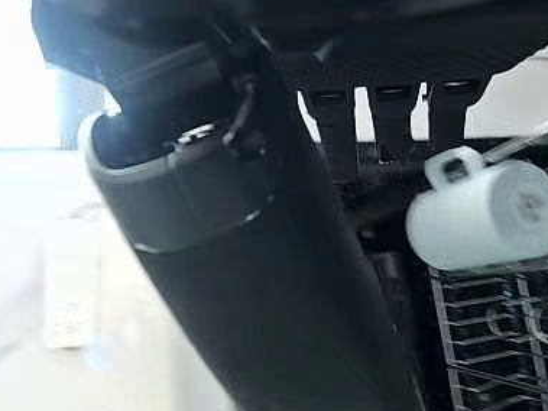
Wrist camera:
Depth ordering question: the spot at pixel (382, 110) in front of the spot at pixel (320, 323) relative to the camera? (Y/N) N
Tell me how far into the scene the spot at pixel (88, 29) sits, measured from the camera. 0.06 meters
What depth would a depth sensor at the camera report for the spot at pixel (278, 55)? 0.06 meters
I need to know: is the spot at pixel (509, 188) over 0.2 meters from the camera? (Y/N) Y
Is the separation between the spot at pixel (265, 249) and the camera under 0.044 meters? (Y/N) N
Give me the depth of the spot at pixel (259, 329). 0.07 meters
